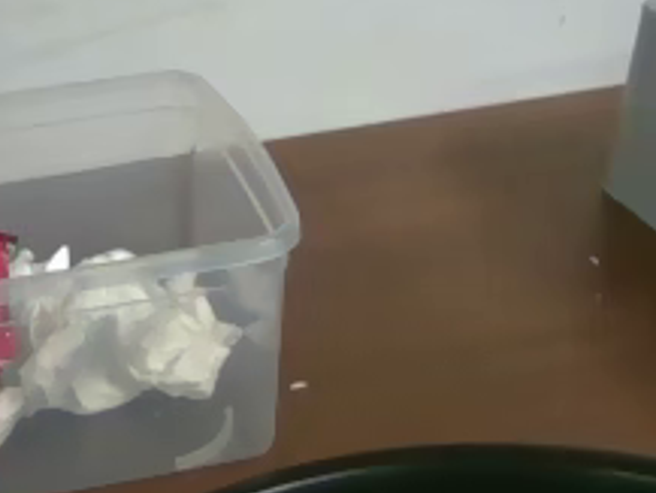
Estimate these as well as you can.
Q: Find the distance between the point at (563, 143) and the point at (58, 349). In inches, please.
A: 15.7 inches
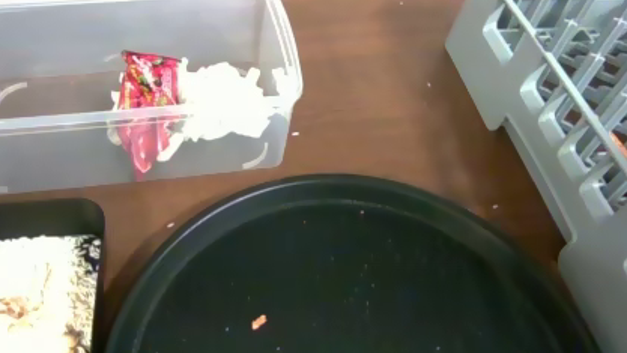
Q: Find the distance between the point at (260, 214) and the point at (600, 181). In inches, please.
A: 11.3 inches
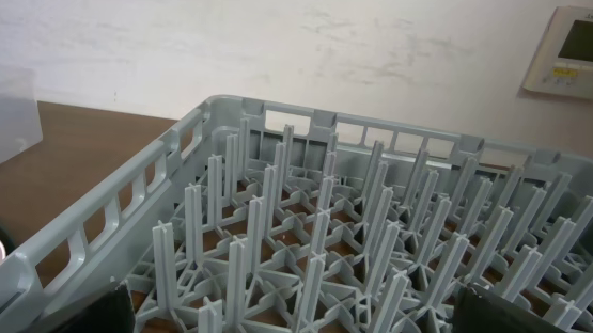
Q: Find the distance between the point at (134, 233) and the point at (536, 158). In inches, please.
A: 18.7 inches
